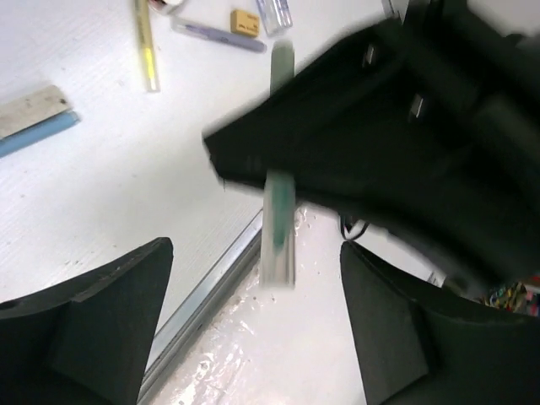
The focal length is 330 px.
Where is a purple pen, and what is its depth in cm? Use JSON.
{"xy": [219, 35], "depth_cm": 35.3}
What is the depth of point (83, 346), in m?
0.080
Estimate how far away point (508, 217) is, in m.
0.091
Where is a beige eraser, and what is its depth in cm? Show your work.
Position in the image: (245, 20)
Edge pixels: (230, 19), (259, 26)
Size in pixels = sqrt((259 - 230)**2 + (26 - 19)**2) = 30 px
True size ~ 3.5 cm
Distance from the camera = focal length * true size / size in pixels = 330 * 3.5 / 30 = 38.5 cm
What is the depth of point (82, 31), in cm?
27.6
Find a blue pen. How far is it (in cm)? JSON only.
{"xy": [38, 134], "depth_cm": 26.2}
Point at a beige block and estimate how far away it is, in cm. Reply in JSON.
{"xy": [34, 110], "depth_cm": 25.4}
